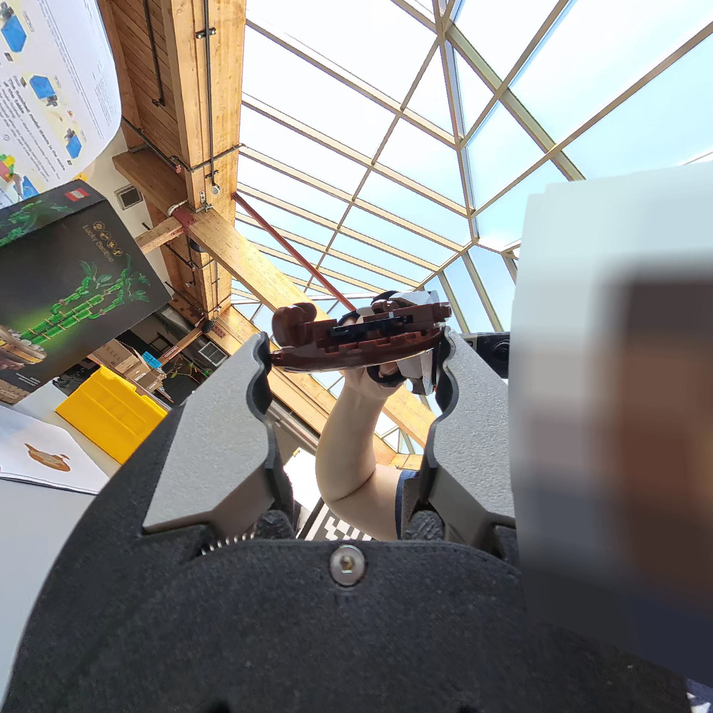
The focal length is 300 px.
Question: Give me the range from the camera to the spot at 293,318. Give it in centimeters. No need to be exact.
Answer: 10

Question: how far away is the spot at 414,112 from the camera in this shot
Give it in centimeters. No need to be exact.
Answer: 387

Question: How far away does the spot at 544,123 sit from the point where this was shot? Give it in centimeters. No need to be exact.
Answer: 312

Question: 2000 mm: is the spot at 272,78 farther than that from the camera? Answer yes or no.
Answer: Yes

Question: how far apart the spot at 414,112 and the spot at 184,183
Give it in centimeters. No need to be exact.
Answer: 361

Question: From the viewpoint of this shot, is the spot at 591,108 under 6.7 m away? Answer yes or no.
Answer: Yes

